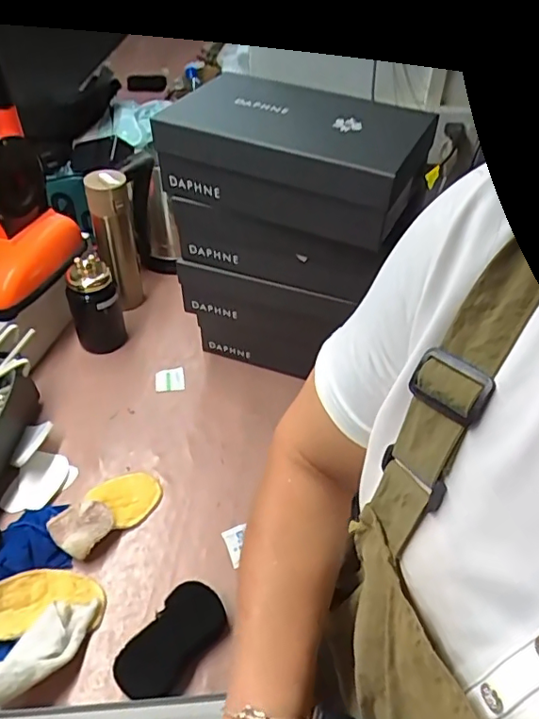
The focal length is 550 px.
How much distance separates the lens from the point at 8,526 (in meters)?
0.675

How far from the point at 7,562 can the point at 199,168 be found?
1.675ft

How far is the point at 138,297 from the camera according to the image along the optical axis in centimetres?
108.6

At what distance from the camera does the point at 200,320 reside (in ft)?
2.804

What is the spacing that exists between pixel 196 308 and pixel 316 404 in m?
0.467

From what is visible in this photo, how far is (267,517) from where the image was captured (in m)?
0.391

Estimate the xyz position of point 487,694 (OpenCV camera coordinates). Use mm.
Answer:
(100, 153, 250)

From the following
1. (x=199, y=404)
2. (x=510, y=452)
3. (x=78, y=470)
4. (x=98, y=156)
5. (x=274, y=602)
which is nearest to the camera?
(x=510, y=452)

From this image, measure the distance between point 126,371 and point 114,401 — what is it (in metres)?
0.063

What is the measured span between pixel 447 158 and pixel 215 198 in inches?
16.11

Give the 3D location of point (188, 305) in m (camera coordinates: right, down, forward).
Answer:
(-0.123, -0.083, 0.834)

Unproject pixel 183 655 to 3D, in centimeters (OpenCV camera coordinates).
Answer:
(-8.9, 30.5, 56.5)

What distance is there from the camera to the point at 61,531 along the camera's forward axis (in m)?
0.654

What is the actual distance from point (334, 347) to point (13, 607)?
1.582 feet

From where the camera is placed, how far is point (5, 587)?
23.57 inches

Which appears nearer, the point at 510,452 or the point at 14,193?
the point at 510,452

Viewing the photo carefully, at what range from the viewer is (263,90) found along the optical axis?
2.274ft

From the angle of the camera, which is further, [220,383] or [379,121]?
[220,383]

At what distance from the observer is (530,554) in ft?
0.762

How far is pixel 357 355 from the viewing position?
0.339m

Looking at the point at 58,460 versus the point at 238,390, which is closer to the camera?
the point at 58,460

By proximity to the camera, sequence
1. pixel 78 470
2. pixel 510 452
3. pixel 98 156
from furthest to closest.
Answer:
pixel 98 156 → pixel 78 470 → pixel 510 452

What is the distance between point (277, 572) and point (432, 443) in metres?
0.168
